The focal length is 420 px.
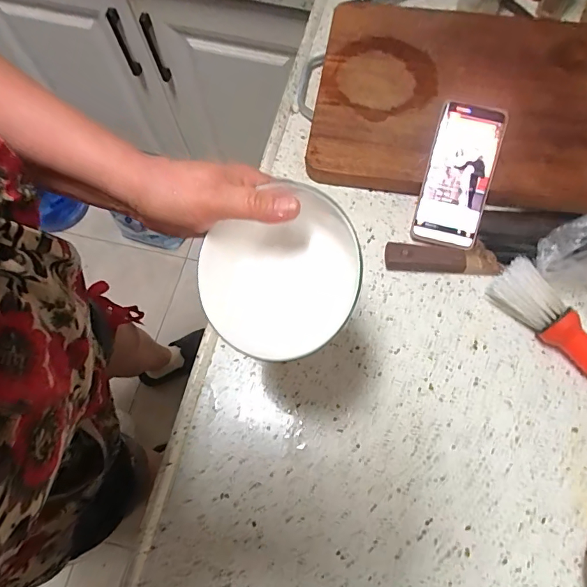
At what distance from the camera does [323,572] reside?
373 millimetres

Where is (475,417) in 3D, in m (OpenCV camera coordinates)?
(0.190, 0.129, 0.415)

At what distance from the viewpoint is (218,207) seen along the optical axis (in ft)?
0.889

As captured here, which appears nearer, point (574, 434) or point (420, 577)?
point (420, 577)

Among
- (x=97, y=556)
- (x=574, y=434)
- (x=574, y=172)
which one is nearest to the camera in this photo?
(x=574, y=434)

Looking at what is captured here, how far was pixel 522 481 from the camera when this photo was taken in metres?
0.390

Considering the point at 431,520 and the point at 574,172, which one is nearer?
the point at 431,520

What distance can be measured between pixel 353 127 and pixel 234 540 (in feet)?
1.557

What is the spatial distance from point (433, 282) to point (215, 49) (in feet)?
2.176

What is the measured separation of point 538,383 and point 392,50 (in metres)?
0.457

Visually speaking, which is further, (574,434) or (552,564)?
(574,434)

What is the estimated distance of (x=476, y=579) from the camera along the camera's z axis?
1.192 ft

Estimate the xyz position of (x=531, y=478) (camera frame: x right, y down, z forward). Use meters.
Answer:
(0.237, 0.184, 0.390)

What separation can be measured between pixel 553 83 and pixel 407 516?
0.548 meters

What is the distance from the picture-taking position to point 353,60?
567 millimetres

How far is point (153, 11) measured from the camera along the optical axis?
81.1cm

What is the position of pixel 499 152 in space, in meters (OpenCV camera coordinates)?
(0.239, -0.161, 0.477)

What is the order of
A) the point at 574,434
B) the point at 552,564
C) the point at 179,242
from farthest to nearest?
the point at 179,242 → the point at 574,434 → the point at 552,564

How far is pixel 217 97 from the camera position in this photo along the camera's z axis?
941 millimetres

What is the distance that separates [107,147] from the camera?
0.949 ft

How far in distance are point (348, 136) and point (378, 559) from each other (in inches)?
18.29

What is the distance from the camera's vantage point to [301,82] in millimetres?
595

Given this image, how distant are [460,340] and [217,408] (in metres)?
0.270
